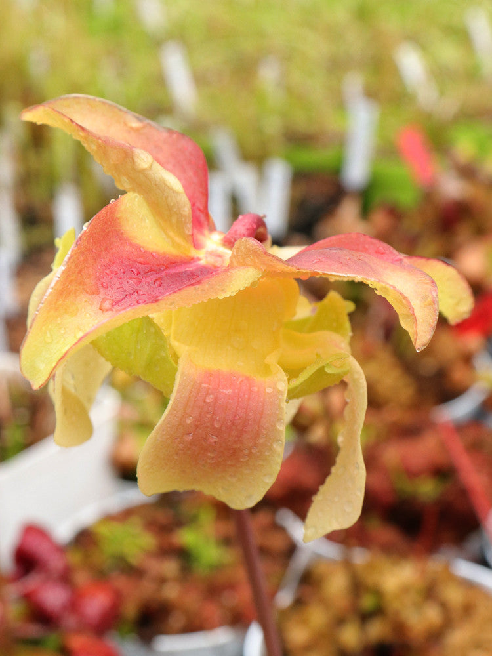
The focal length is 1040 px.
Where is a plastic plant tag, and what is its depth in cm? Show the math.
Pixel: (179, 78)
Edge pixels: (169, 41), (189, 119)
Size in pixels = √((189 − 169)² + (119 − 41)²) = 81 px
Real size ≈ 6.1 cm
Distance from the camera = focal length × real size / size in pixels = 1040 × 6.1 / 81 = 78.3 cm
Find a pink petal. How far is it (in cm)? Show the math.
Pixel: (217, 436)
Edge pixels: (142, 491), (285, 384)
Size in pixels = √((285 − 142)² + (491 − 384)²) = 179 px
Real size ≈ 2.3 cm
Distance from the camera = focal length × real size / size in pixels = 1040 × 2.3 / 179 = 13.4 cm
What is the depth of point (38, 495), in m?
0.436
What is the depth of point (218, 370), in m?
0.139
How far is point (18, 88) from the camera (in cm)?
73.2
